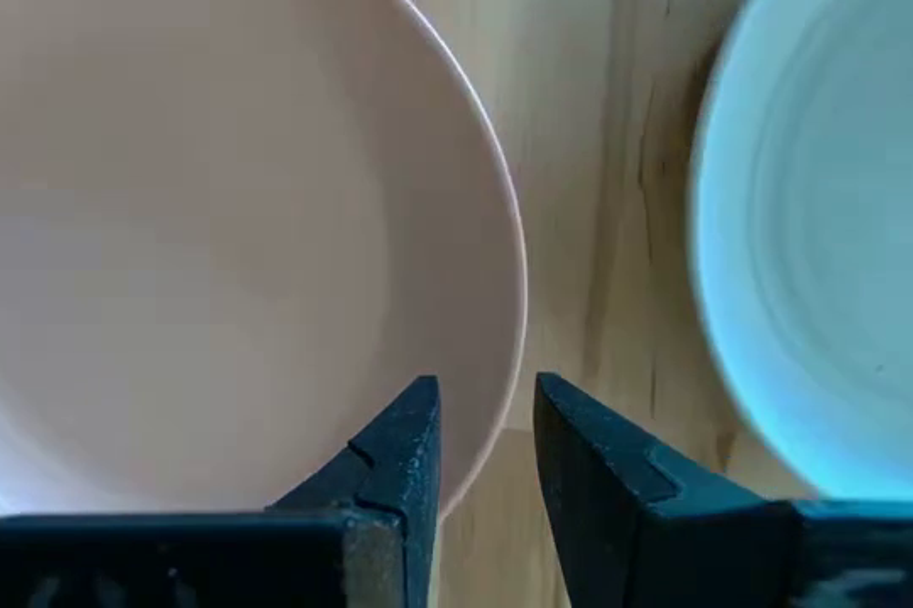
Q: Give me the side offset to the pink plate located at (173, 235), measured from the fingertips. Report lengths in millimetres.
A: Left by 89 mm
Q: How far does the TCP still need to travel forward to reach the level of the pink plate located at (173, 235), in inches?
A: 2.5 in
